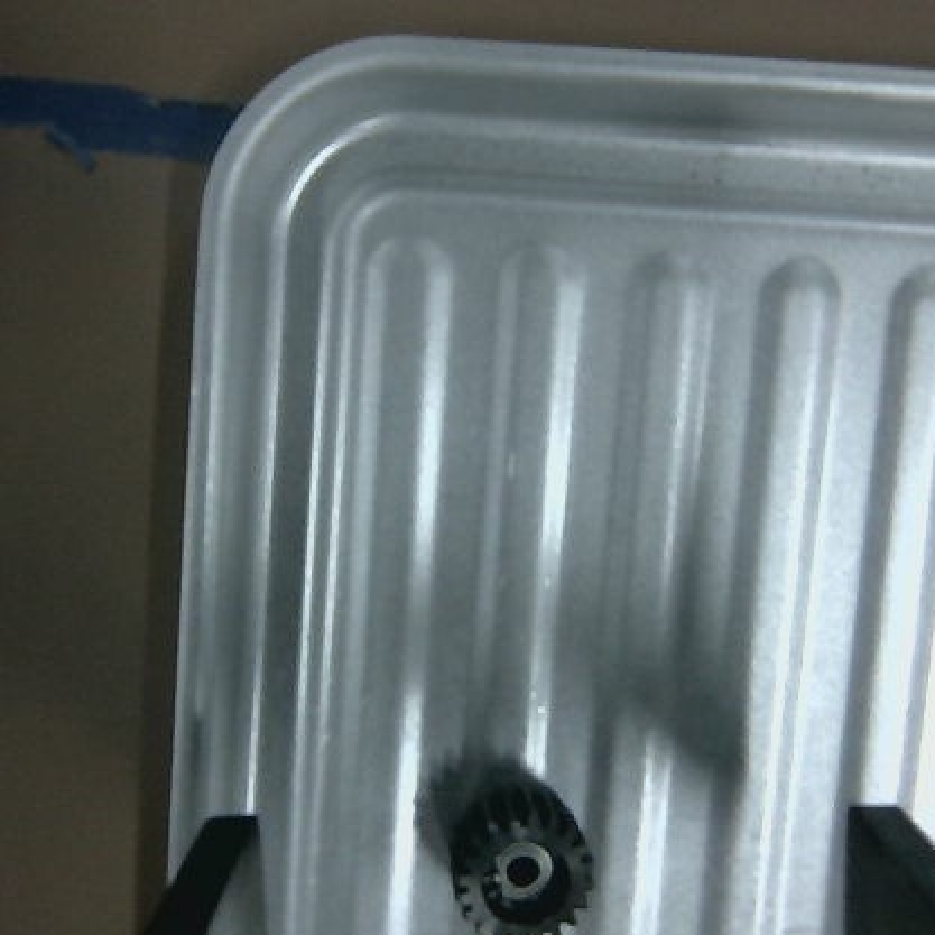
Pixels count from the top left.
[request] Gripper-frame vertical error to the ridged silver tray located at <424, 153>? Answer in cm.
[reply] For the arm to point straight at the ridged silver tray located at <424, 153>, its up/down shift in gripper coordinates is 10.5 cm up.
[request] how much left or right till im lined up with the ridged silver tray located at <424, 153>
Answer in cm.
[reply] About 1.9 cm left.
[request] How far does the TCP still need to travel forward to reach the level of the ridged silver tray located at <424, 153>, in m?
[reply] The ridged silver tray located at <424, 153> is 0.011 m ahead.
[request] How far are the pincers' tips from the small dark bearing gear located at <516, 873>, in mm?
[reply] I estimate 7 mm.
